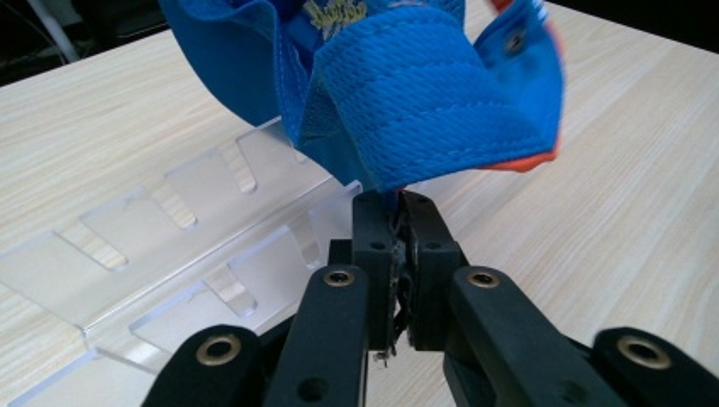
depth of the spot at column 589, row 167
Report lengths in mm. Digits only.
265
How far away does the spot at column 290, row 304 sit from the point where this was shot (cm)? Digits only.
19.3
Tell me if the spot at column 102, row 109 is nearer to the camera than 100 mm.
no
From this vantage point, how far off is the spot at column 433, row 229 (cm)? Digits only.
8.9
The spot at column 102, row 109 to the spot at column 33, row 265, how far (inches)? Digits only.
8.7
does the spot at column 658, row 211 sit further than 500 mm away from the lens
no
